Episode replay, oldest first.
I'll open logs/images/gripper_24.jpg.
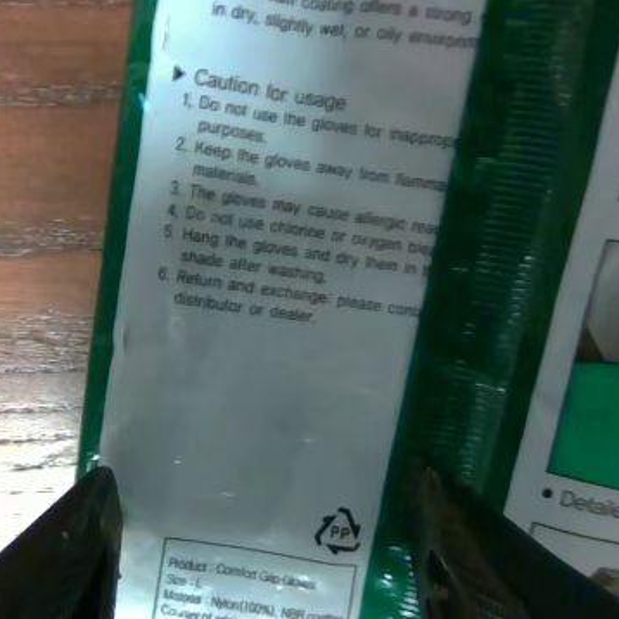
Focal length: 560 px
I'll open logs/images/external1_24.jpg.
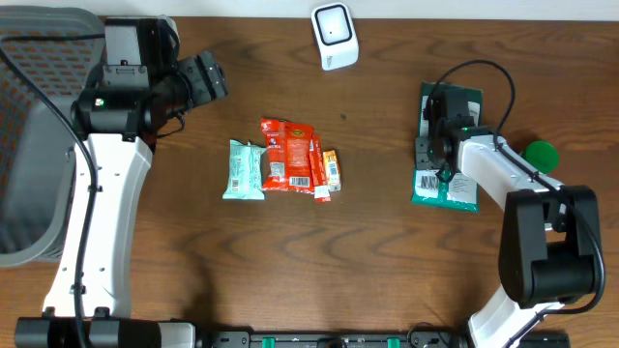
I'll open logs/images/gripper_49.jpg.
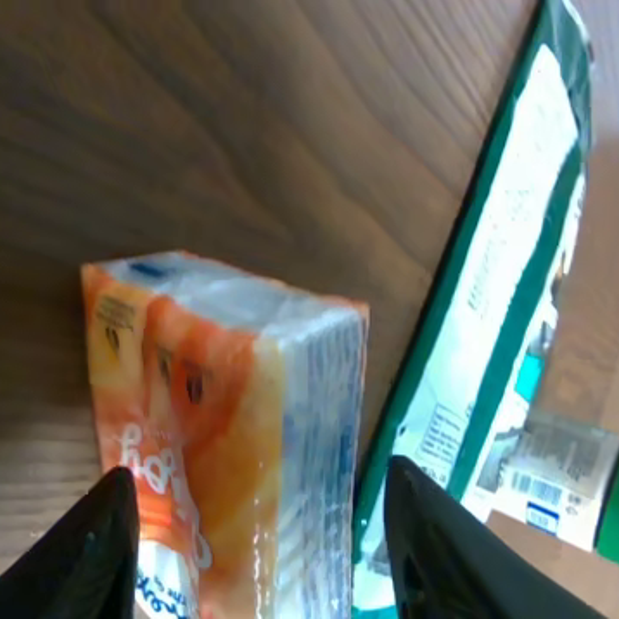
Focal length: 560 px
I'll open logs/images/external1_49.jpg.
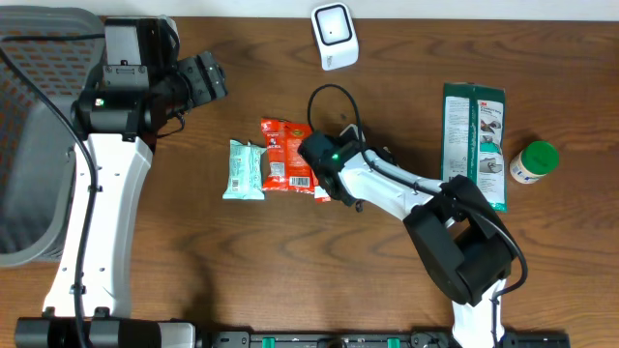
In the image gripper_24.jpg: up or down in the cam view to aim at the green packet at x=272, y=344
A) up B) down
A)
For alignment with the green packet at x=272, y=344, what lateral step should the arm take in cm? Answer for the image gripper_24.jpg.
right: 0.4 centimetres
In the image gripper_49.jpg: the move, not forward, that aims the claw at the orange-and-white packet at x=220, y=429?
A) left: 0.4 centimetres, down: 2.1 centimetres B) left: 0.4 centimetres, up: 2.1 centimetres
B)
